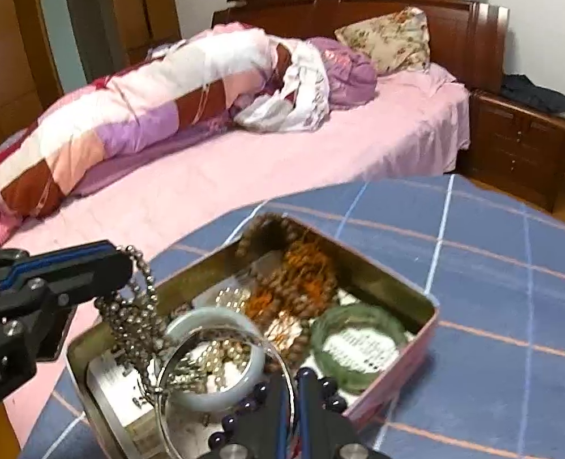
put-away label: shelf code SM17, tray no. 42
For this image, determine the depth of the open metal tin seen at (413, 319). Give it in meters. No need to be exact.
0.21

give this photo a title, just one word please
jewelry

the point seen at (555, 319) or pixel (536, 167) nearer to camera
point seen at (555, 319)

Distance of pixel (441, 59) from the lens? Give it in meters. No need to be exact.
1.48

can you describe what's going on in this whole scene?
an open tin full of bracelets and beads sits on a blue checked cloth, with gripper parts reaching in from the left and bottom edges. behind it is a bed with pink sheets, a rumpled patchwork-style cover and a floral pillow. a dark wooden nightstand stands beside the bed.

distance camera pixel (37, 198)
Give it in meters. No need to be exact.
0.75

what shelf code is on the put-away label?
the shelf code is SM17.

